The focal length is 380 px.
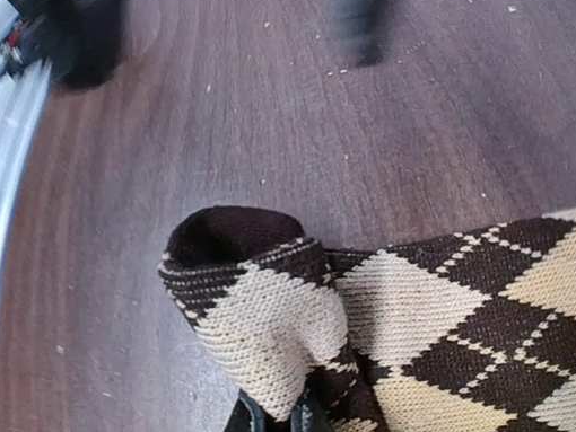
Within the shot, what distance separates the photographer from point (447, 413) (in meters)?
0.09

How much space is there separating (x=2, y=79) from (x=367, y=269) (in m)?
0.35

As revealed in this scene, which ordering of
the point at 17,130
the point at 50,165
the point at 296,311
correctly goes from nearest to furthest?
the point at 296,311 → the point at 50,165 → the point at 17,130

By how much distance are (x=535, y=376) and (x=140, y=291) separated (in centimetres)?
13.7

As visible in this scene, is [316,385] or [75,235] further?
[75,235]

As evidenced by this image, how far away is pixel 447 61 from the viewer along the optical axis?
14.2 centimetres

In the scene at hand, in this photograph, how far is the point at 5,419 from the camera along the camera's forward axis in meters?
0.13

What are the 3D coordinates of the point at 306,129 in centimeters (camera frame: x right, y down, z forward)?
(0.7, -3.4, 14.7)

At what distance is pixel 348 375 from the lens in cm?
9.1

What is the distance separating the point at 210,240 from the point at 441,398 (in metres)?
0.08

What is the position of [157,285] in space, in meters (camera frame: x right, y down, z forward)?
(-0.049, 0.027, 0.137)

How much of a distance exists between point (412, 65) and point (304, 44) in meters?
0.05

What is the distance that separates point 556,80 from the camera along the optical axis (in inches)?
4.86

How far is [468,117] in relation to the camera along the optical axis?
0.423 ft

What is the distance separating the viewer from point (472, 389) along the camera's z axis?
9.2cm

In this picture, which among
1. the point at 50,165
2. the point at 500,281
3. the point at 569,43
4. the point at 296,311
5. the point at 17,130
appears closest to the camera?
the point at 296,311

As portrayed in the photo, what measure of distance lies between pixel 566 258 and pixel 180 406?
0.13m

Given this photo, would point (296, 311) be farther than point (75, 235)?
No

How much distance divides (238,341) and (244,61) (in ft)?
0.47

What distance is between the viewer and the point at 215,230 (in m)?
0.10

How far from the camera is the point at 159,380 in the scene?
12.1 centimetres

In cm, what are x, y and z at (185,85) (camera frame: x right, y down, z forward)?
(-5.1, -6.5, 17.9)

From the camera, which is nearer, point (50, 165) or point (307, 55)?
point (307, 55)
